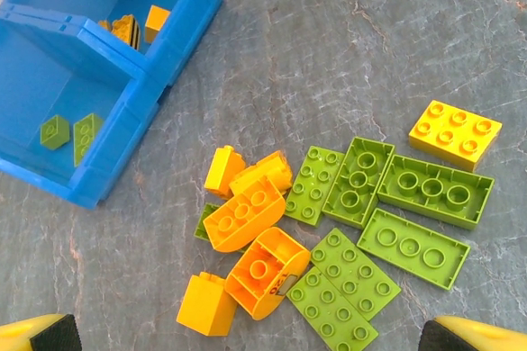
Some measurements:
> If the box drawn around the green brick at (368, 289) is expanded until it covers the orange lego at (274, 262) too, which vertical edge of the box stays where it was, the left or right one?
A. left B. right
B
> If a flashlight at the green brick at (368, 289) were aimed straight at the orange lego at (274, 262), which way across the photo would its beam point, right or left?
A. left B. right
A
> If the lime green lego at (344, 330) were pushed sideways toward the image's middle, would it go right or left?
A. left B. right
A
